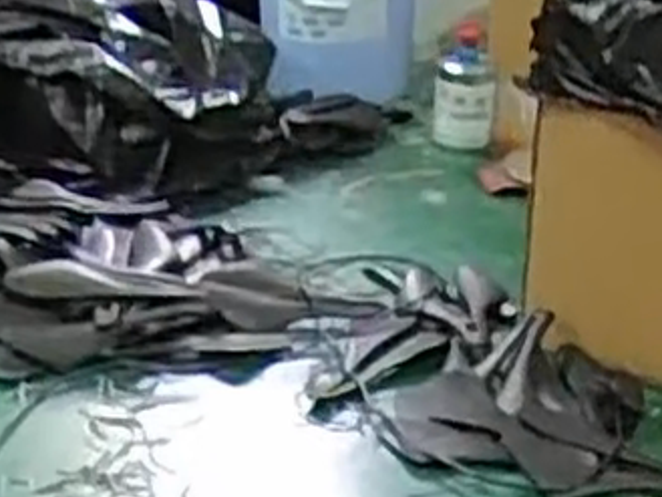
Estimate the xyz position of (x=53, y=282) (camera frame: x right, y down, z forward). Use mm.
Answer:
(-310, 39, 1527)

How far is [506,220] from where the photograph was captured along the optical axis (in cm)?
198.2

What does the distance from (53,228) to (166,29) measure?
46.3 cm

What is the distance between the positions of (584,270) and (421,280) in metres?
0.249

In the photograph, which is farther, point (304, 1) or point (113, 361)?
point (304, 1)

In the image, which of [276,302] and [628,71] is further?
[276,302]

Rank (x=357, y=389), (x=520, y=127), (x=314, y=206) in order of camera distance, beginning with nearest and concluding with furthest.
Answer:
1. (x=357, y=389)
2. (x=314, y=206)
3. (x=520, y=127)

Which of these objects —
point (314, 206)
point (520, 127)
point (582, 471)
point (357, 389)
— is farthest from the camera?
point (520, 127)

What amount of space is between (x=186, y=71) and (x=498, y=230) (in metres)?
0.501

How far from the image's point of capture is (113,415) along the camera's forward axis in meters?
1.432

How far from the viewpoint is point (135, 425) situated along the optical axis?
1420mm

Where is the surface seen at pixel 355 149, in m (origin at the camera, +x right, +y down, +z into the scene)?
(0.038, -0.152, 2.102)

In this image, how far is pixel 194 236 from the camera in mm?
1681

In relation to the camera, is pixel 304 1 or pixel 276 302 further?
pixel 304 1

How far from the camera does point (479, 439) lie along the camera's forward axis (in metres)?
1.374

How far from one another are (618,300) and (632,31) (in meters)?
0.332

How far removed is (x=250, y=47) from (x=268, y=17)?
19.7cm

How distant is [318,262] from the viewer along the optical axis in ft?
5.771

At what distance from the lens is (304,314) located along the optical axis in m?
1.591

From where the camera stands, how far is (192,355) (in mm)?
1523

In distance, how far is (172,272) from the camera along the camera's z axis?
5.178 ft

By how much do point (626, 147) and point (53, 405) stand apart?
675 millimetres

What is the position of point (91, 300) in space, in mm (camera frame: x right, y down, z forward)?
(-266, 59, 1519)
